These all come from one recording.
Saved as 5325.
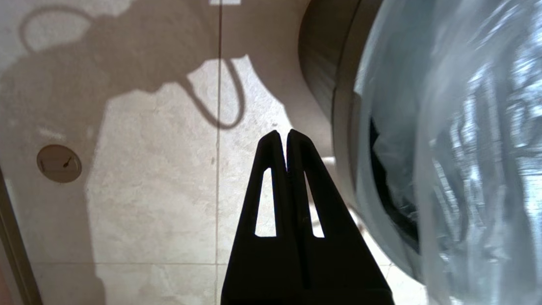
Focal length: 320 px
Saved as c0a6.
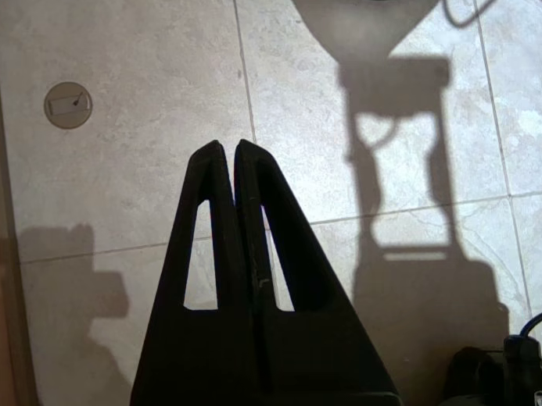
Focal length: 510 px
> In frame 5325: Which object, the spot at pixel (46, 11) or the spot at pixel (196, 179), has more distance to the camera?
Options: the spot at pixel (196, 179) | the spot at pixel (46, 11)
the spot at pixel (196, 179)
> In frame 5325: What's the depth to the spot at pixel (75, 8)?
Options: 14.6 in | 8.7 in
14.6 in
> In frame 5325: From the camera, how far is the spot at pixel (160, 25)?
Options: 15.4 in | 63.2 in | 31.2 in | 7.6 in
15.4 in
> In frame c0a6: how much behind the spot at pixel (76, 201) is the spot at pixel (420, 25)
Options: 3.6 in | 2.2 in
3.6 in
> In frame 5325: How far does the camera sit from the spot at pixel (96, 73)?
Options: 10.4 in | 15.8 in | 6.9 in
15.8 in
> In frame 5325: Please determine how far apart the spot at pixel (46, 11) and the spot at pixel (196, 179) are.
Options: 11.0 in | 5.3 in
11.0 in
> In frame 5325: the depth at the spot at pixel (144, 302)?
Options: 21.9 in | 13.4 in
21.9 in
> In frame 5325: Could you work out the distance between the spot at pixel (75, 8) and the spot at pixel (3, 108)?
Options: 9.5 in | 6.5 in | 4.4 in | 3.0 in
6.5 in
